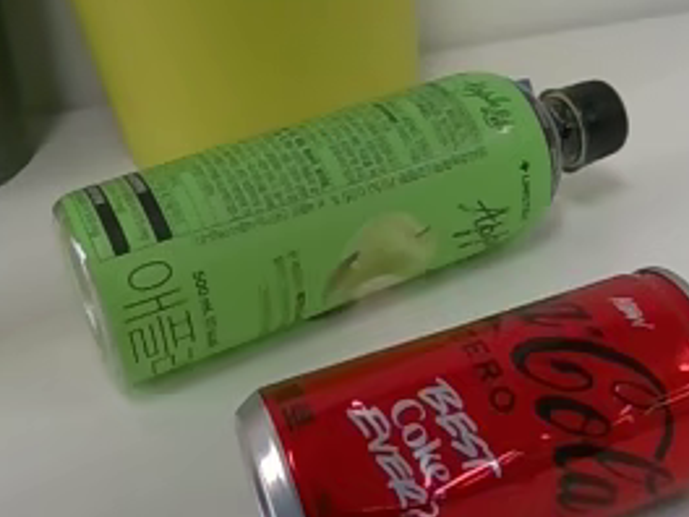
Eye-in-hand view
The green bottle at 160,272 lies at a distance from the red can at 442,458 of about 5.0 inches.
To fit around the green bottle, the fingers should spread 2.3 inches.
In this photo, of the red can and the green bottle, the more distant one is the green bottle.
